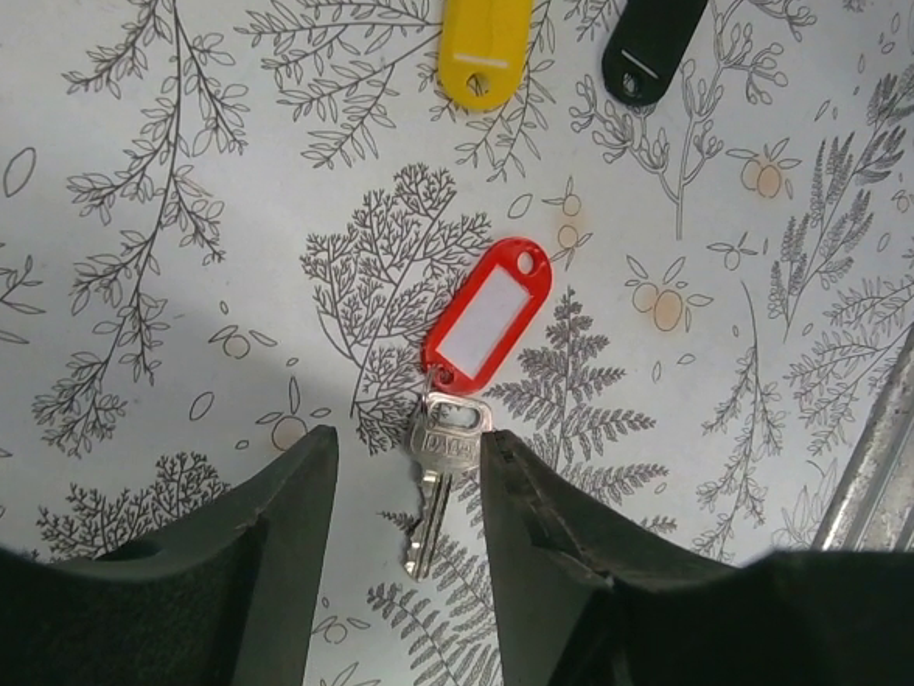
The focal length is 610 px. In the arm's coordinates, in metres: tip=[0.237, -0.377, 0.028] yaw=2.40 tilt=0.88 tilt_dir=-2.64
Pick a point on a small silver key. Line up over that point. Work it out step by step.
Small silver key: at (436, 479)
Spot straight below the gripper: (387, 432)
Offset right in the picture ~ 0.014 m
Offset up in the picture ~ -0.014 m
Picture right, in the arm's axes = (cos(yaw), sin(yaw)) = (cos(2.40), sin(2.40)) = (-0.737, 0.675)
Picture up, in the arm's axes = (-sin(yaw), cos(yaw)) = (-0.675, -0.737)
Move = offset right * picture right + offset up * picture up = 0.014 * (-0.737, 0.675) + (-0.014) * (-0.675, -0.737) = (-0.001, 0.020) m
New position = tip + move = (0.237, -0.377) + (-0.001, 0.020) = (0.236, -0.357) m
Length of the move = sqrt((-0.001)**2 + 0.020**2) = 0.02002 m
Already lined up (within 0.02 m)? 0.02002 >= 0.02, so no
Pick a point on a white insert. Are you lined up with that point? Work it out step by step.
White insert: at (487, 315)
Spot straight below the gripper: (387, 432)
Offset right in the picture ~ 0.028 m
Offset up in the picture ~ 0.031 m
Picture right, in the arm's axes = (cos(yaw), sin(yaw)) = (cos(2.40), sin(2.40)) = (-0.737, 0.675)
Picture up, in the arm's axes = (-sin(yaw), cos(yaw)) = (-0.675, -0.737)
Move = offset right * picture right + offset up * picture up = 0.028 * (-0.737, 0.675) + 0.031 * (-0.675, -0.737) = (-0.042, -0.004) m
New position = tip + move = (0.237, -0.377) + (-0.042, -0.004) = (0.195, -0.381) m
Length of the move = sqrt((-0.042)**2 + (-0.004)**2) = 0.042 m
Lined up (within 0.02 m)? 0.042 >= 0.02, so no
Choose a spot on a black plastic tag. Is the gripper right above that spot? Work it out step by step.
Black plastic tag: at (653, 38)
Spot straight below the gripper: (387, 432)
Offset right in the picture ~ 0.077 m
Offset up in the picture ~ 0.111 m
Picture right, in the arm's axes = (cos(yaw), sin(yaw)) = (cos(2.40), sin(2.40)) = (-0.737, 0.675)
Picture up, in the arm's axes = (-sin(yaw), cos(yaw)) = (-0.675, -0.737)
Move = offset right * picture right + offset up * picture up = 0.077 * (-0.737, 0.675) + 0.111 * (-0.675, -0.737) = (-0.132, -0.030) m
New position = tip + move = (0.237, -0.377) + (-0.132, -0.030) = (0.105, -0.407) m
Length of the move = sqrt((-0.132)**2 + (-0.030)**2) = 0.135 m
Lined up (within 0.02 m)? 0.135 >= 0.02, so no
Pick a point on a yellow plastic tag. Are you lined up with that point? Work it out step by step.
Yellow plastic tag: at (487, 38)
Spot straight below the gripper: (387, 432)
Offset right in the picture ~ 0.023 m
Offset up in the picture ~ 0.102 m
Picture right, in the arm's axes = (cos(yaw), sin(yaw)) = (cos(2.40), sin(2.40)) = (-0.737, 0.675)
Picture up, in the arm's axes = (-sin(yaw), cos(yaw)) = (-0.675, -0.737)
Move = offset right * picture right + offset up * picture up = 0.023 * (-0.737, 0.675) + 0.102 * (-0.675, -0.737) = (-0.086, -0.060) m
New position = tip + move = (0.237, -0.377) + (-0.086, -0.060) = (0.151, -0.437) m
Length of the move = sqrt((-0.086)**2 + (-0.060)**2) = 0.105 m
Lined up (within 0.02 m)? 0.105 >= 0.02, so no
